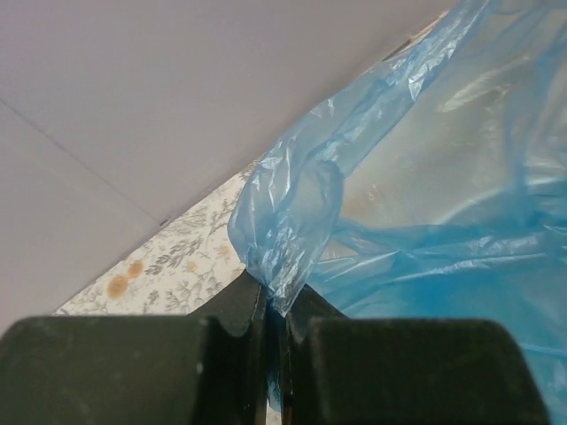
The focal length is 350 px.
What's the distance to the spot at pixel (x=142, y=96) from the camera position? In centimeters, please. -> 43 centimeters
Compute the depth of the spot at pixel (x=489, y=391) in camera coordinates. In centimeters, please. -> 3 centimeters
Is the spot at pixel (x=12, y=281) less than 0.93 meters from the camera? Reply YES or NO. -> YES
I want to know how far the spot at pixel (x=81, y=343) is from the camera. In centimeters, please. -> 3 centimeters
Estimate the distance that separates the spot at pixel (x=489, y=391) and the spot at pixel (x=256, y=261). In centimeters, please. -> 8 centimeters
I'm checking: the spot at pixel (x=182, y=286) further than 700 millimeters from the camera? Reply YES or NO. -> NO
